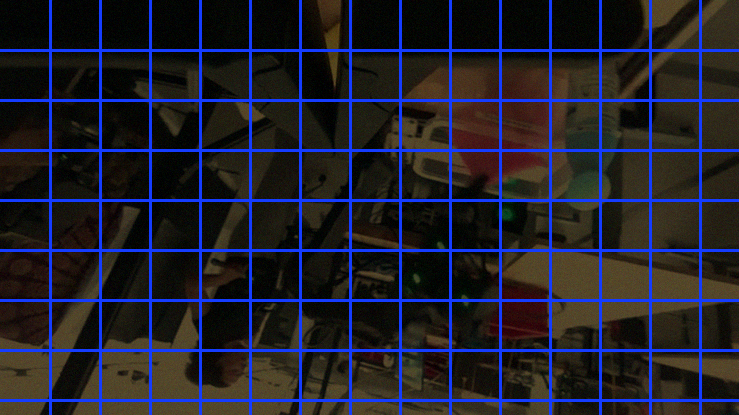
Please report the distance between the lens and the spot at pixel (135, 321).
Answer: 10.6 feet.
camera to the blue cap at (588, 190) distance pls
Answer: 1.4 feet.
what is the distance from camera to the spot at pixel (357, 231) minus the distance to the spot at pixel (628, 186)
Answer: -2.2 feet.
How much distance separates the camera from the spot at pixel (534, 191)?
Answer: 2.3 feet.
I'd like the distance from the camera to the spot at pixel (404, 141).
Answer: 2.8 feet.
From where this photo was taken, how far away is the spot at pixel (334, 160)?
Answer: 10.6 feet.
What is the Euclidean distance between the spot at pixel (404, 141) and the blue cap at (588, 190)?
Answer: 1.5 feet.
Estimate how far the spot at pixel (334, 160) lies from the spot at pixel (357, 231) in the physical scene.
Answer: 5.2 feet.
